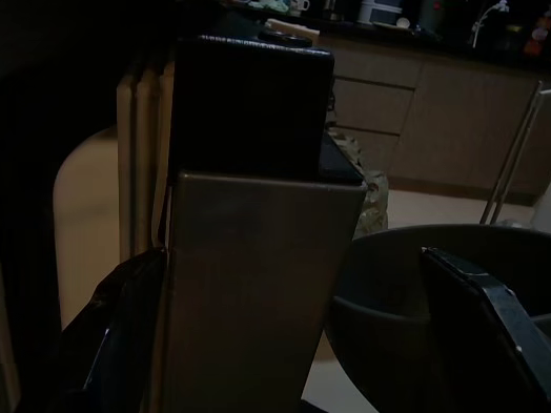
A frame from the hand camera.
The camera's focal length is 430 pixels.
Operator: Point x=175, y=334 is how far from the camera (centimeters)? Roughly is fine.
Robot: 12cm.
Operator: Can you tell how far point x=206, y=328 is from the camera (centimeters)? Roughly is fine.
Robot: 13cm.
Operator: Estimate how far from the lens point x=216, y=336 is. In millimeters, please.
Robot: 130mm.
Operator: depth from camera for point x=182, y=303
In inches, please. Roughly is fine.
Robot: 5in.
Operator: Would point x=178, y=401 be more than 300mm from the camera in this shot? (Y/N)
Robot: N.
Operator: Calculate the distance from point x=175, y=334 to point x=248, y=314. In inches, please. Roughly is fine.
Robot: 1in.
